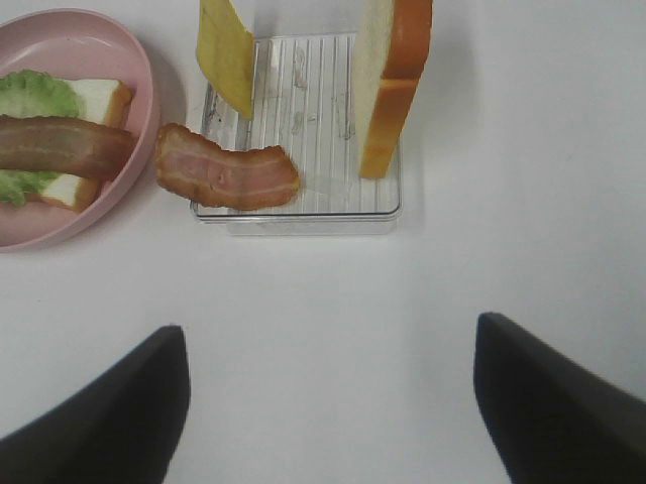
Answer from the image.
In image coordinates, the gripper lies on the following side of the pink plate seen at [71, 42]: right.
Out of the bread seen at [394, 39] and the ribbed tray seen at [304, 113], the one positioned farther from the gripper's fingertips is the ribbed tray.
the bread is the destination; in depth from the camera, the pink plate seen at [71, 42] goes closer
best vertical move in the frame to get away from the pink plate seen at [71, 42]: down
